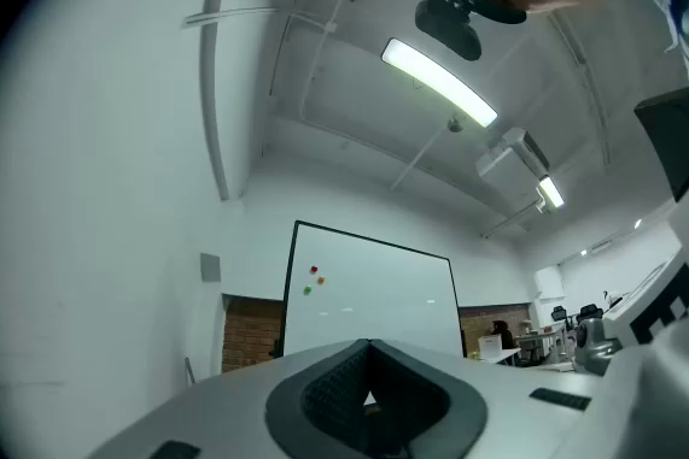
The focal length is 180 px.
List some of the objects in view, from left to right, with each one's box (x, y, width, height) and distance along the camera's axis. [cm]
1. white whiteboard: [282, 222, 181, 135]; 86.4 cm
2. white air conditioner: [475, 128, 74, 84]; 170.9 cm

